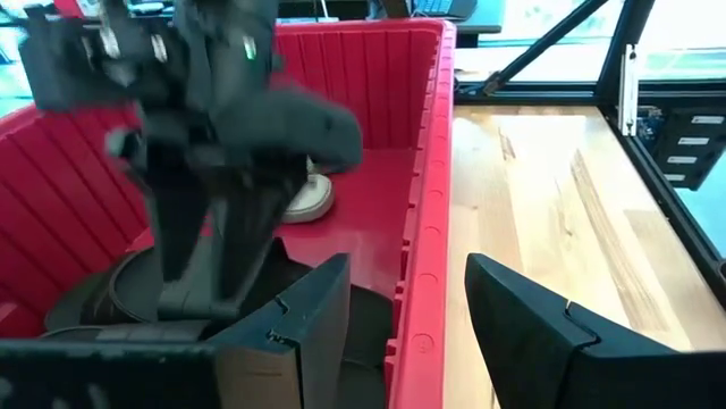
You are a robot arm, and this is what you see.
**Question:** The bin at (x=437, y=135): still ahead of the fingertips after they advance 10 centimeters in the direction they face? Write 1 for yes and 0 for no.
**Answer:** 1

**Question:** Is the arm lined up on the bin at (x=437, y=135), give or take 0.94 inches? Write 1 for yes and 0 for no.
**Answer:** 0

